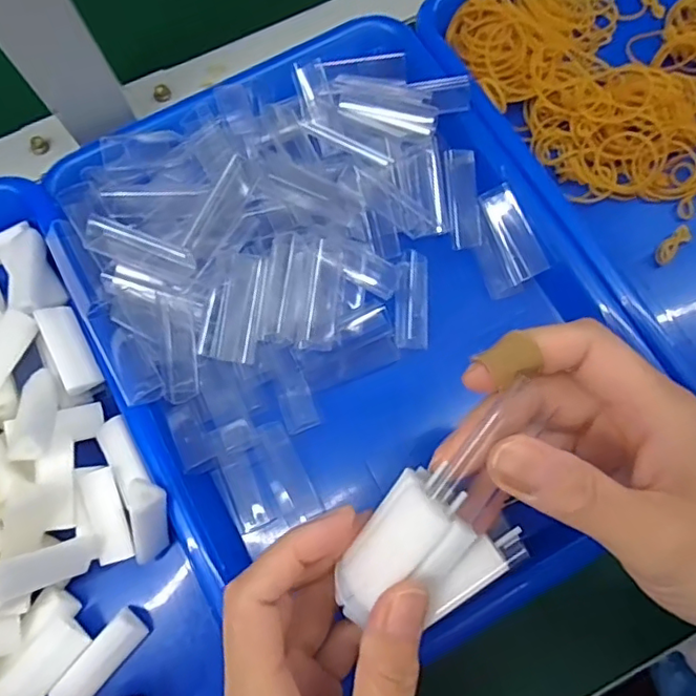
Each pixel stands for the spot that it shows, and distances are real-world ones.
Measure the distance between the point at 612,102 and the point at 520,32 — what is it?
2.80 inches

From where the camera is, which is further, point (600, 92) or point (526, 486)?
point (600, 92)

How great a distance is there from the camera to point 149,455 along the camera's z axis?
0.301 m

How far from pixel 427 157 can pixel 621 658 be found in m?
0.289

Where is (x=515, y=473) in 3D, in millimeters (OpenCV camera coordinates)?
(56, 42, 200)

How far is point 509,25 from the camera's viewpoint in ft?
1.189

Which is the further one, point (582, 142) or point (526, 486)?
point (582, 142)

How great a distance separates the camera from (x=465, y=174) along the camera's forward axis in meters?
0.340

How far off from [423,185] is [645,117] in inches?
5.28

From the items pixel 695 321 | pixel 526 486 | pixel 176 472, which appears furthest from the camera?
pixel 695 321

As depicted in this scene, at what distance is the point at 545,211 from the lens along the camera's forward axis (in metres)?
0.329

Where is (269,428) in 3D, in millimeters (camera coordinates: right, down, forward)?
(-42, 43, 318)

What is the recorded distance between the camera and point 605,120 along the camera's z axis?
0.346 m

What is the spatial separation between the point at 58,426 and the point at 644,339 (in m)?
0.302

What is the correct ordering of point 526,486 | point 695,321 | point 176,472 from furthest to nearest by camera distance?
point 695,321 > point 176,472 > point 526,486

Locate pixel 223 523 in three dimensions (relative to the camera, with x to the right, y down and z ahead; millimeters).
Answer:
(-64, 90, 308)

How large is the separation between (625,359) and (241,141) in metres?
0.231

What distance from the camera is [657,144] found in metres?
0.339

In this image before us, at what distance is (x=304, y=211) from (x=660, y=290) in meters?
0.208

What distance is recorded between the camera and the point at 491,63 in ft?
1.181

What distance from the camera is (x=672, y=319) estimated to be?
33.8 centimetres

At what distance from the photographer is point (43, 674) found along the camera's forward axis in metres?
0.280

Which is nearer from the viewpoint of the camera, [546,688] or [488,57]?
[546,688]
